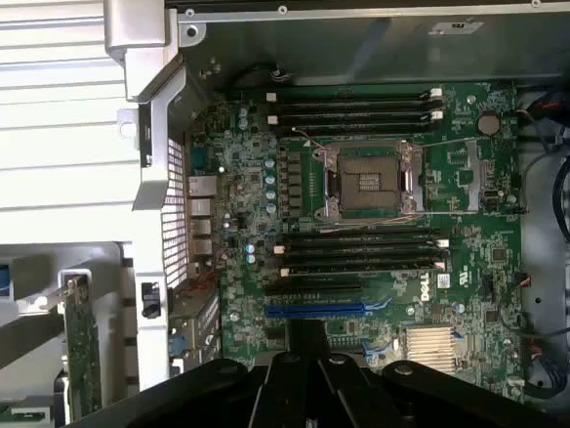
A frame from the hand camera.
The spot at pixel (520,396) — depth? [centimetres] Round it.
36 cm
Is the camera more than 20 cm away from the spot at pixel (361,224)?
Yes
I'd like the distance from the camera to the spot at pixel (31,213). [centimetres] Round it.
37 cm
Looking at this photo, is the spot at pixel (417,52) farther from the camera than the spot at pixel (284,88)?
No
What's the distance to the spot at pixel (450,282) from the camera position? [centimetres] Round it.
36 cm
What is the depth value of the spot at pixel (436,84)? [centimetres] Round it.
35 cm
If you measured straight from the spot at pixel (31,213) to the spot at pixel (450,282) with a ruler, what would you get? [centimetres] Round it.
41 cm
